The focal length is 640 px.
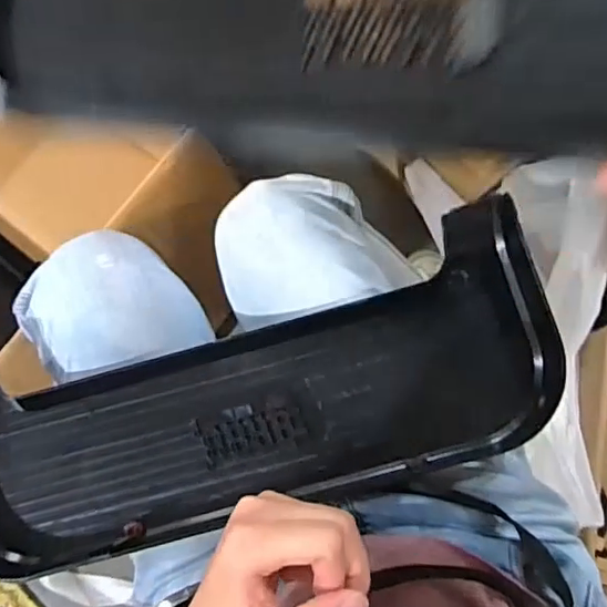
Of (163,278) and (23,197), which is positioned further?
(23,197)

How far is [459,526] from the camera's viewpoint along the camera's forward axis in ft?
1.58

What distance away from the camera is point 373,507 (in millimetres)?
491

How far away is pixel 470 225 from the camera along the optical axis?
0.53m

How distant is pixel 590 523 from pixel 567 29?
0.58 meters

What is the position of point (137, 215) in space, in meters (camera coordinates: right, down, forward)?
(-0.178, -0.094, 0.683)

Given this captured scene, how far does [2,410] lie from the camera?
527 millimetres

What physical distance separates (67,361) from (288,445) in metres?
0.20

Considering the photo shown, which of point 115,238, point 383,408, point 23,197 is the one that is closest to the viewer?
point 383,408

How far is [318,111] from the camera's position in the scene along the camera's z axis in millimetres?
781

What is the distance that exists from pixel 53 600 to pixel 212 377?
536 millimetres

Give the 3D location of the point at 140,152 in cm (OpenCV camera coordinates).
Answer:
(-24.6, -22.7, 95.7)

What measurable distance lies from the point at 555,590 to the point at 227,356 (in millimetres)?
285

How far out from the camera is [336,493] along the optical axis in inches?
19.49

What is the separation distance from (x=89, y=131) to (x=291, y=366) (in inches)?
23.83

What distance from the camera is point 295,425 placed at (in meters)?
0.51

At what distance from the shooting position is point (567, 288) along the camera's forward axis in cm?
79.4

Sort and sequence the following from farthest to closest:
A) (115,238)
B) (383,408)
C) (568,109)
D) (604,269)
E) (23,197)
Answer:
(23,197) → (604,269) → (115,238) → (383,408) → (568,109)

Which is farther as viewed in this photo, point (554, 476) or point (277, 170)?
point (277, 170)

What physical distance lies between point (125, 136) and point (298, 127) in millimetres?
307

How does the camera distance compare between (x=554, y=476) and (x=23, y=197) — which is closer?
(x=554, y=476)

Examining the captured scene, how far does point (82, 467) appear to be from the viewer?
508mm

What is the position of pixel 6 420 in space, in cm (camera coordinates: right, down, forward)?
(-24.5, 9.6, 51.9)
